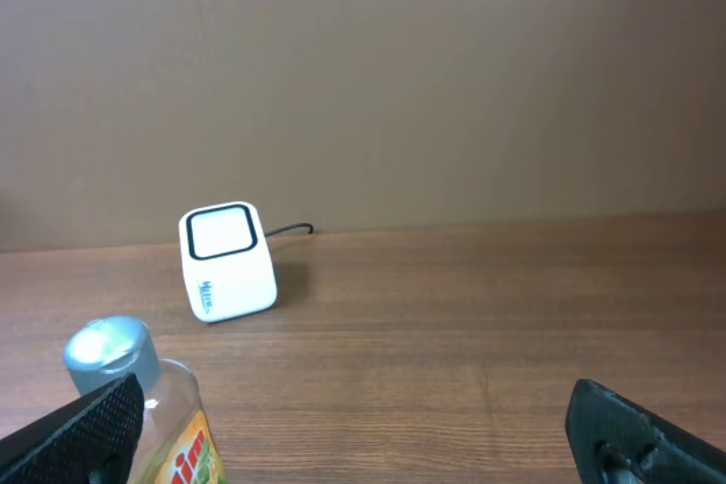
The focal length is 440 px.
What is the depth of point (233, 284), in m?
0.451
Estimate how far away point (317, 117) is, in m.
0.565
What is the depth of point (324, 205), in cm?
62.0
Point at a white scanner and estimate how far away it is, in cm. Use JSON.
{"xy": [230, 282], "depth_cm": 45.0}
